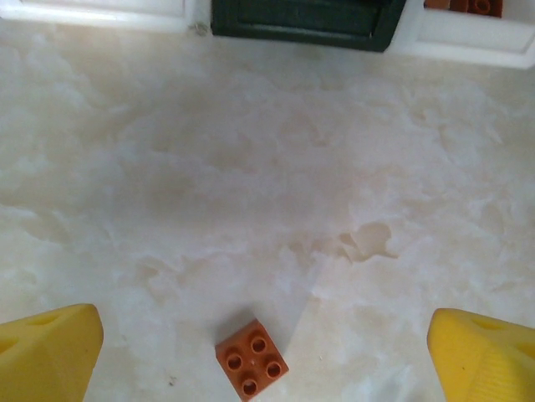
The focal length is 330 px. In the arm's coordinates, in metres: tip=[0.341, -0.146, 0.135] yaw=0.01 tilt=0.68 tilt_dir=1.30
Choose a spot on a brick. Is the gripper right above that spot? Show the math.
Brick: pixel (252, 359)
Where the gripper would land: (223, 294)
Gap right in the image: about 0.016 m
Gap up in the image: about -0.035 m
Image right, in the arm's axes = (cos(yaw), sin(yaw)) = (cos(0.01), sin(0.01)) = (1.000, 0.010)
Image up, in the arm's axes = (-sin(yaw), cos(yaw)) = (-0.010, 1.000)
Move = gap right * image right + gap up * image up = 0.016 * (1.000, 0.010) + (-0.035) * (-0.010, 1.000) = (0.016, -0.035) m
New position = tip + move = (0.341, -0.146) + (0.016, -0.035) = (0.357, -0.181) m
Length of the move = sqrt(0.016^2 + (-0.035)^2) = 0.038 m
Lined up (within 0.02 m)? 0.038 >= 0.02, so no
